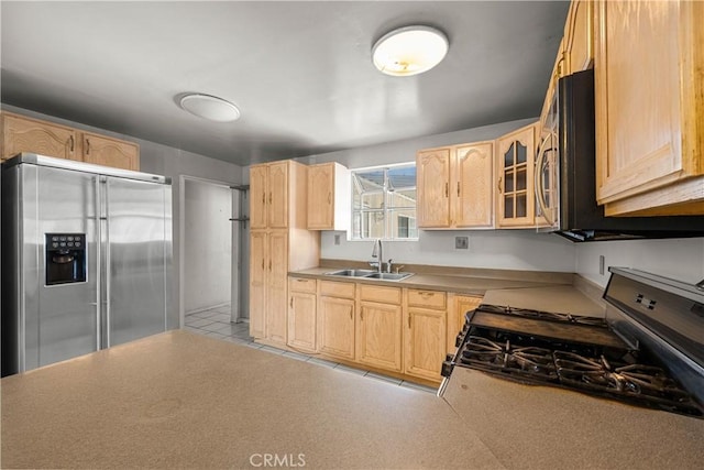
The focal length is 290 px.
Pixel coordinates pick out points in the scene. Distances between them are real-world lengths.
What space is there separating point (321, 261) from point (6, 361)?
273cm

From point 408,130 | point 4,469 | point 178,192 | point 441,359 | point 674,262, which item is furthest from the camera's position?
point 178,192

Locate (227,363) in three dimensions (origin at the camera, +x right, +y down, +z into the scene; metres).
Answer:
(-0.40, 0.41, 0.91)

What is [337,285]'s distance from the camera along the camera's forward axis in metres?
2.93

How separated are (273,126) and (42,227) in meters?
1.89

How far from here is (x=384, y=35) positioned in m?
1.52

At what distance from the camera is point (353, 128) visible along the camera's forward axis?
114 inches

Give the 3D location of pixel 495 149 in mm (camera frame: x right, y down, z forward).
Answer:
(1253, -749, 2516)

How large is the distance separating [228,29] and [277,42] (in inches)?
10.0

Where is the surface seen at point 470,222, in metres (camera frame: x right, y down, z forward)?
(1.08, -0.11, 2.62)

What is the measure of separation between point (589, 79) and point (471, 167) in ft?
6.13

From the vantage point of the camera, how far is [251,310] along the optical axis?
11.7ft

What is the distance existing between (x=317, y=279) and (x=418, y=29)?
231cm

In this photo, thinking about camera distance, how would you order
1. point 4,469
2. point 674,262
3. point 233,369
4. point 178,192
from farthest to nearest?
1. point 178,192
2. point 674,262
3. point 233,369
4. point 4,469

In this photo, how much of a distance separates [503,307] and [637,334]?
0.65 metres

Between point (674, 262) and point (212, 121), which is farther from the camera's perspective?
point (212, 121)

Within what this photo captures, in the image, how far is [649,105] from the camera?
525 mm

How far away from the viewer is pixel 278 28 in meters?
1.50

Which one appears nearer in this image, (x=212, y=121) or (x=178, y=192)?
(x=212, y=121)

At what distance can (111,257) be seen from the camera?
2.32 m

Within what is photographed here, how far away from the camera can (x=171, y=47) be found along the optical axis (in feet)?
5.39

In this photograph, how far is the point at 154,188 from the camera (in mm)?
2609

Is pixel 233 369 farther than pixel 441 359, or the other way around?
pixel 441 359
